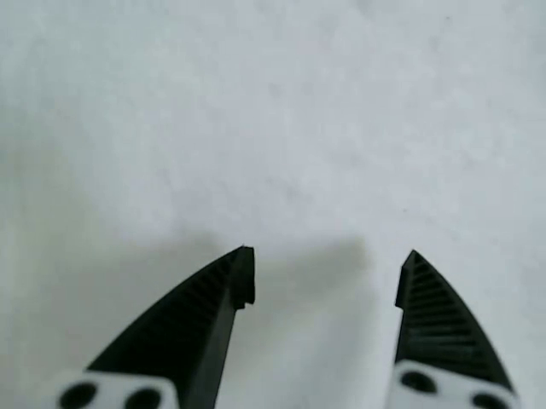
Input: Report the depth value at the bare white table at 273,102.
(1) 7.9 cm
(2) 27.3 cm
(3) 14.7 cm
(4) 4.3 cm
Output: 3
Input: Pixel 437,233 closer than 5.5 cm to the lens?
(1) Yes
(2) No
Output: 2
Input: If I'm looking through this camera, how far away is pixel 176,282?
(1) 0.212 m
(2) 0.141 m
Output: 2
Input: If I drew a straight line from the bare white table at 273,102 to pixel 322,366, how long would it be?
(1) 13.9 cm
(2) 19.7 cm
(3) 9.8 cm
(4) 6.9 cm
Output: 3
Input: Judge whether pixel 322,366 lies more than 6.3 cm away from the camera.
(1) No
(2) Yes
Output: 2
